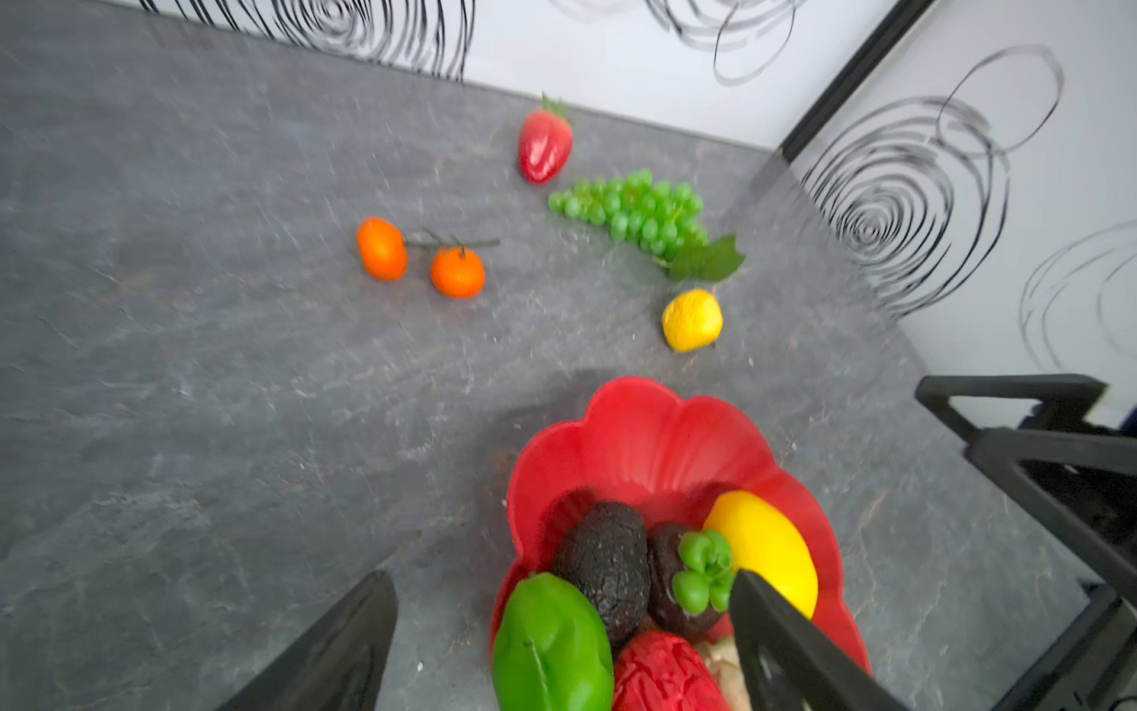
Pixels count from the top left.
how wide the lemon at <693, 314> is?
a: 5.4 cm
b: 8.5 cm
a
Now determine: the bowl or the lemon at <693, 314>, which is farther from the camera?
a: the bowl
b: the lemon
b
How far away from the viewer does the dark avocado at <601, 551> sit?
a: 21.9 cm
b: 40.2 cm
a
